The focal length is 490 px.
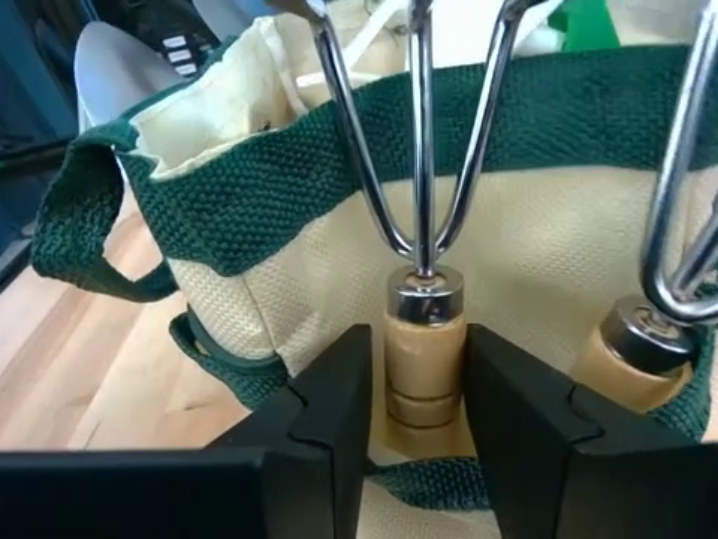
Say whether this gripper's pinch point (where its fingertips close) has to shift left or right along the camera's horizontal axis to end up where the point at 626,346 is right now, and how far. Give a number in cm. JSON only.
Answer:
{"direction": "right", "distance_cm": 3.2}

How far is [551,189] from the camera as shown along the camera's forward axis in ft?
0.336

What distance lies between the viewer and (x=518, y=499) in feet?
0.249

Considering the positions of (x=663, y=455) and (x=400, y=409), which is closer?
(x=663, y=455)

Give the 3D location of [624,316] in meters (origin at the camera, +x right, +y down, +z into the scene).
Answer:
(0.048, 0.009, 0.086)

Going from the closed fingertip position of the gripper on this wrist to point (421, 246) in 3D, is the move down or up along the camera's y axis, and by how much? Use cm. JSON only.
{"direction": "up", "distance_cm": 2.2}

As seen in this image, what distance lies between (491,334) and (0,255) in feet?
10.097

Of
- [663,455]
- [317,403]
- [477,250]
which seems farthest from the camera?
[477,250]

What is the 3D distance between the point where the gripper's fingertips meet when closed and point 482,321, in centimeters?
1.7

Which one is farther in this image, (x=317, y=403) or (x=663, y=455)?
(x=317, y=403)

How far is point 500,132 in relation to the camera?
0.330 ft

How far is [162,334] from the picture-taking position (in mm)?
289

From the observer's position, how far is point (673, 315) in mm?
80

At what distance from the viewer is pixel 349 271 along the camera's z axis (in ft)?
0.359

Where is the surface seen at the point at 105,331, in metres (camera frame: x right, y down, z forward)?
(-0.156, 0.038, 0.306)

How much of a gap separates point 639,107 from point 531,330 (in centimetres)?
5.3

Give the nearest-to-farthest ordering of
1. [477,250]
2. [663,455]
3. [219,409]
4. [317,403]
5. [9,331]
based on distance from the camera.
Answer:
[663,455]
[317,403]
[477,250]
[219,409]
[9,331]

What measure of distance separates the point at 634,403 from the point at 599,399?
2.1 cm

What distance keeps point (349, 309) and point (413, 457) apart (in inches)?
1.36

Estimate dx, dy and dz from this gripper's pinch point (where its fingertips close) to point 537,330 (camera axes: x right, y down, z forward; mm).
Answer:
(27, -3, 5)

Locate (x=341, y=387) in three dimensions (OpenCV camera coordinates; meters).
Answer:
(-0.003, 0.018, 0.075)

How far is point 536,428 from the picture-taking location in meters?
0.069

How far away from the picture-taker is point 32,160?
2.122ft

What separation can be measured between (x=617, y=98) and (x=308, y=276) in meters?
0.071

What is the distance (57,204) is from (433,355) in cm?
8.1

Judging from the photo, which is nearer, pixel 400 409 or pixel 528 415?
pixel 528 415

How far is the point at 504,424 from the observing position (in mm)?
80
